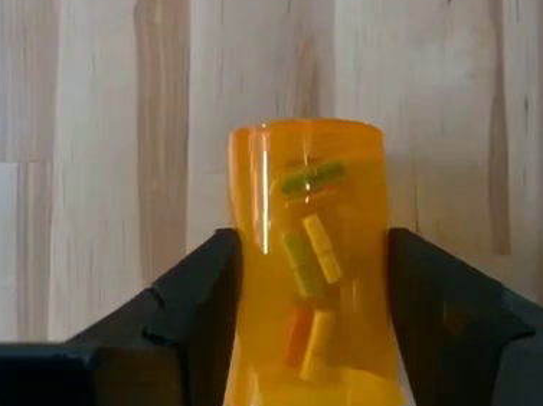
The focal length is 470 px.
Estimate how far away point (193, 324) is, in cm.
6.7
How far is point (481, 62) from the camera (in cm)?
12.1
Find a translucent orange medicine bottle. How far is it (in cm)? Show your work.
Location: (314, 372)
Edge pixels: (242, 272), (383, 272)
Apparent size = 383 - 242 = 141 px
Real size ≈ 3.0 cm
Depth = focal length * real size / apparent size = 470 * 3.0 / 141 = 10.0 cm
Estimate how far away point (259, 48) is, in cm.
13.1
